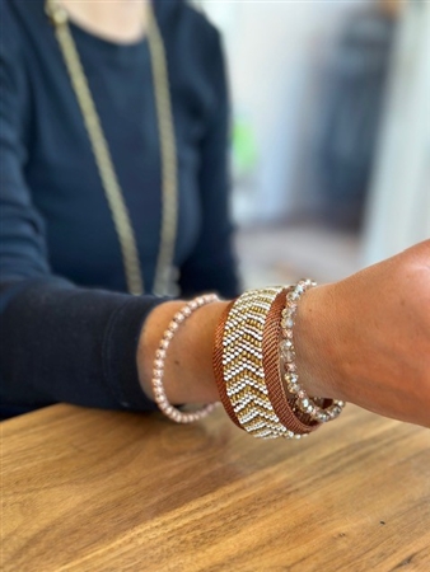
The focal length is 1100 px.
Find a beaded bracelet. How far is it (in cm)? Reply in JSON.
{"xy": [266, 366], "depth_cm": 49.6}
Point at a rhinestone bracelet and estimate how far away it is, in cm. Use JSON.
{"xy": [290, 366], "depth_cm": 49.7}
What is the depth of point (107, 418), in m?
0.562
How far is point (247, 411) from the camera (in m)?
0.510
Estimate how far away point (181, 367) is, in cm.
55.2
